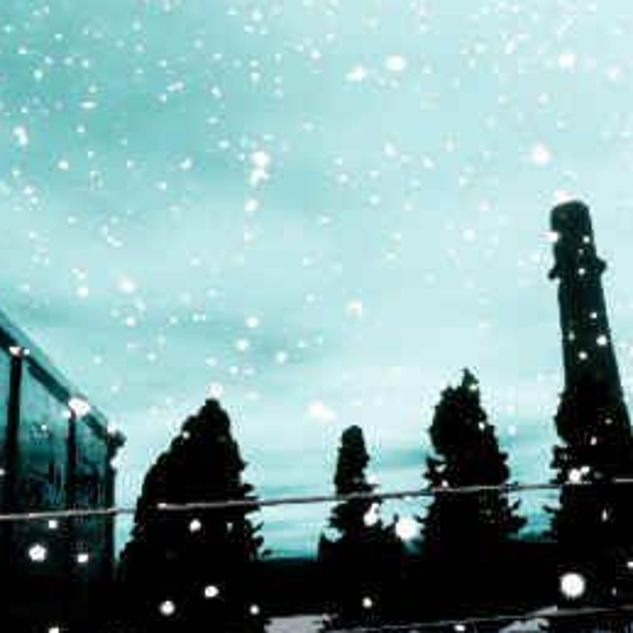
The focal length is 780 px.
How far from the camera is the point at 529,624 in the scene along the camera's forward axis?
56381 millimetres

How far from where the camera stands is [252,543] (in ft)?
147

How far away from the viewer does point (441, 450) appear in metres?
41.6

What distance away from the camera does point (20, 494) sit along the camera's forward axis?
39.5 metres

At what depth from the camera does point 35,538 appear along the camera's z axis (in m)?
42.7

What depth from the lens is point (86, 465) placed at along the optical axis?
5437 centimetres

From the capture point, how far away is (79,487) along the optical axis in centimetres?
5171
